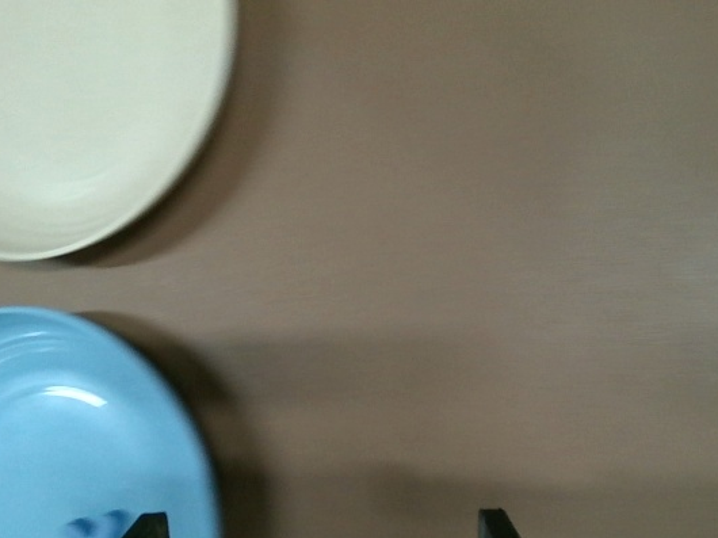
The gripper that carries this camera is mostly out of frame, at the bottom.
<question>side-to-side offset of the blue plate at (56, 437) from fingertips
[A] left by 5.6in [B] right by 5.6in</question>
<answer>[A]</answer>
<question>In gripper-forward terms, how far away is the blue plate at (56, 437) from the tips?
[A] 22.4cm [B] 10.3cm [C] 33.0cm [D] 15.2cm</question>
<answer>[B]</answer>
